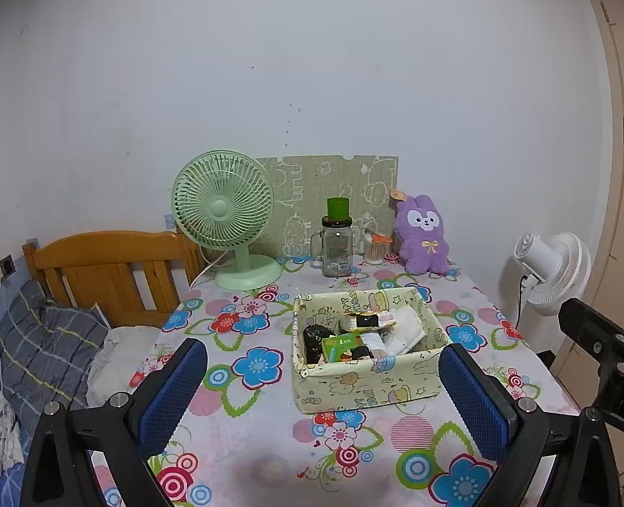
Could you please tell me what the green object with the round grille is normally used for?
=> It is normally used to blow air around and keep people cool.
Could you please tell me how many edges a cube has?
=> Twelve edges
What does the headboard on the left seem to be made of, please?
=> The headboard seems to be made of wood.
Depth estimate for the fabric bin at pixel x=364, y=387, please.
=> Somewhere near 11.9in.
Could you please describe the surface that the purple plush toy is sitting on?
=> A table with a flowery cover
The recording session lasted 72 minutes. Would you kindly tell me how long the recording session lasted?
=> The recording session lasted 72 minutes.
